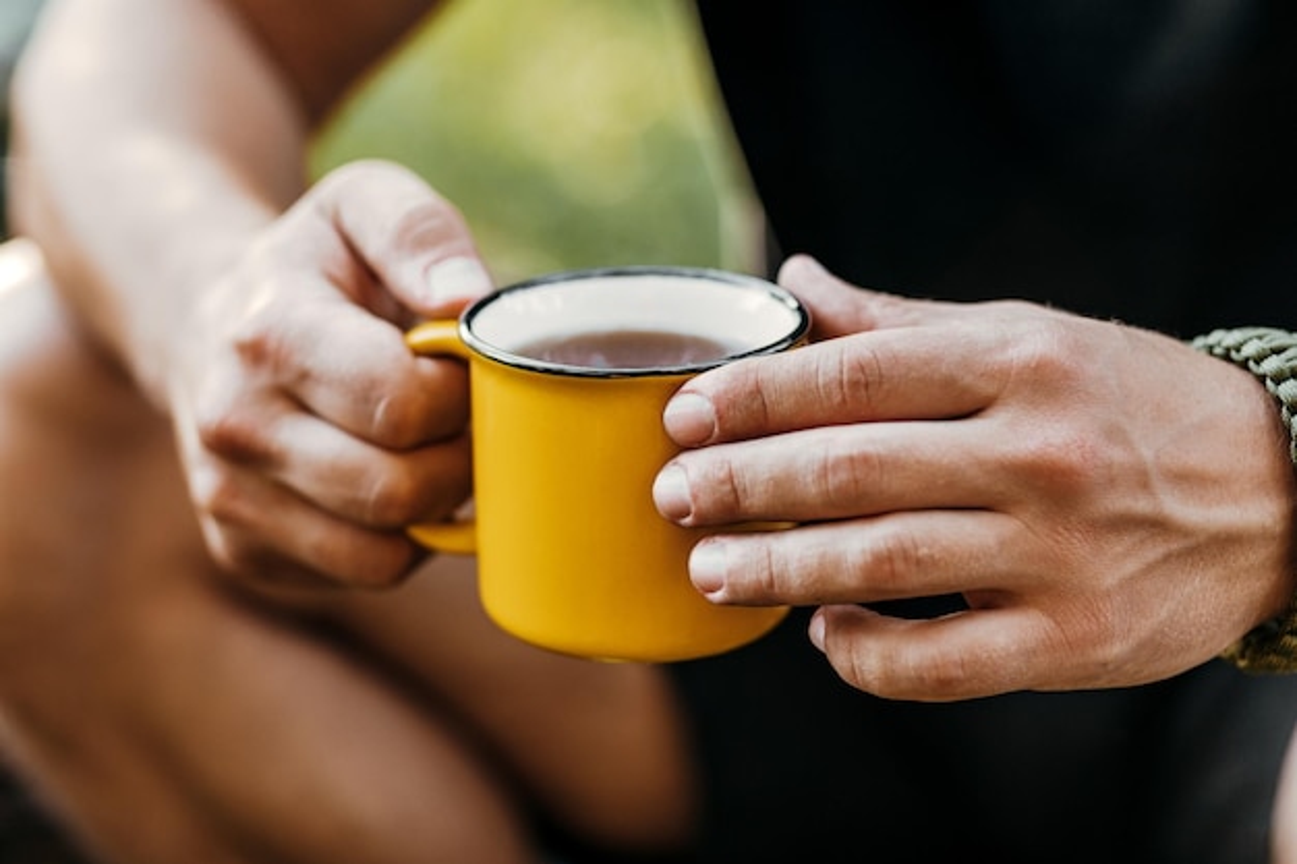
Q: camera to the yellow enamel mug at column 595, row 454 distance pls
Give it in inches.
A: 20.8 inches
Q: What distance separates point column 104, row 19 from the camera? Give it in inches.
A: 29.6 inches
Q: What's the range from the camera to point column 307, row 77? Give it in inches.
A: 31.2 inches
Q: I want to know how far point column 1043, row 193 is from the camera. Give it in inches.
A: 29.9 inches
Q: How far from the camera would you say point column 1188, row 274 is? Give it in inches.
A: 29.4 inches
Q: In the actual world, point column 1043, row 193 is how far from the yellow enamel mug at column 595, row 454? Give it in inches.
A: 11.0 inches
